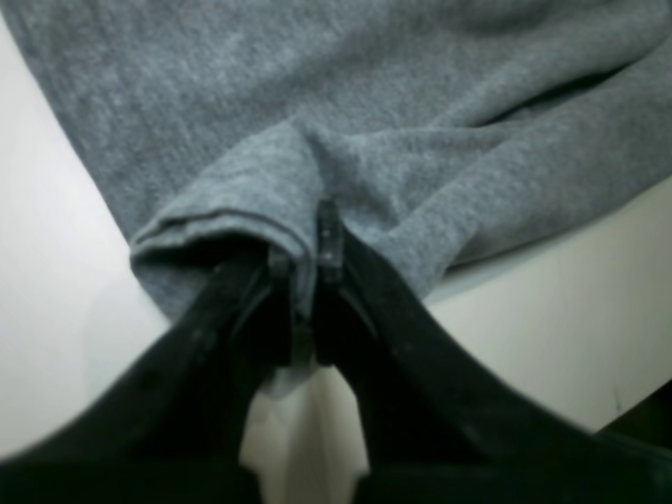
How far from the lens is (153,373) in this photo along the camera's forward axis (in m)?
0.061

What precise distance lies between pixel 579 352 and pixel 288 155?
0.176 m

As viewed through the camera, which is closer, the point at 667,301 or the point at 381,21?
the point at 381,21

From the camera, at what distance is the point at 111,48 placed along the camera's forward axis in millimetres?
127

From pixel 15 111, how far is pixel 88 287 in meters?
0.061

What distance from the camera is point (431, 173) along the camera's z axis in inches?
6.20

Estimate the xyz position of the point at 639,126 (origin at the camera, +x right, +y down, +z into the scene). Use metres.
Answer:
(0.147, -0.061, 0.195)

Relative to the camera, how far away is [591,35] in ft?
0.647

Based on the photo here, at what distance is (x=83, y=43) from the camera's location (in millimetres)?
123

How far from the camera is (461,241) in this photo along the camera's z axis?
151 mm

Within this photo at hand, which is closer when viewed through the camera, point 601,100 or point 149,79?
point 149,79

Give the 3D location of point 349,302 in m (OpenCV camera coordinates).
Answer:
(0.003, 0.011, 0.081)

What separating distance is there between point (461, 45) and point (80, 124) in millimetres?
163

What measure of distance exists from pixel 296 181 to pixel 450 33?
0.396ft

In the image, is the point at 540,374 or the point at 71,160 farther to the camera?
the point at 540,374

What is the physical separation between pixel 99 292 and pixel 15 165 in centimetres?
4.8

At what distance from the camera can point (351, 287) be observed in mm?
85

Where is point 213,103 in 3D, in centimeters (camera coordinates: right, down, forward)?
(-4.5, -5.4, 13.7)

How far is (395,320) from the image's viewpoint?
7.3 cm

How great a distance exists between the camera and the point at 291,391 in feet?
0.457

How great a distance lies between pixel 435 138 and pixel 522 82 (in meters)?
0.059
